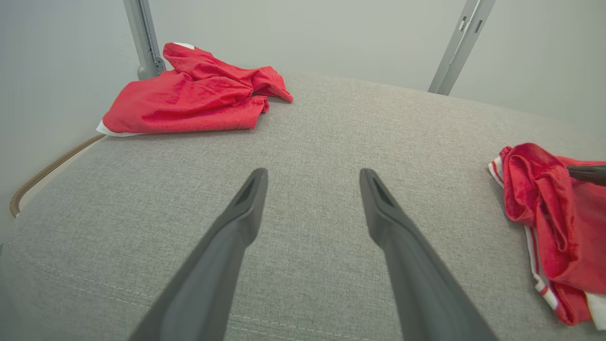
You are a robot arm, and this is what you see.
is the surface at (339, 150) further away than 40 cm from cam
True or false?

False.

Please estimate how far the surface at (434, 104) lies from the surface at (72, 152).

80.1 cm.

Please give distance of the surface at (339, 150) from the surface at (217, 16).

72.1 cm.

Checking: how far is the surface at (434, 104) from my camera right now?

41.6 cm.

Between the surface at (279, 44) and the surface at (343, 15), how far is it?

21.6 cm.

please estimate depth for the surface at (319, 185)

23.4 cm.

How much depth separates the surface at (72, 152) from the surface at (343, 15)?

15.7 cm.

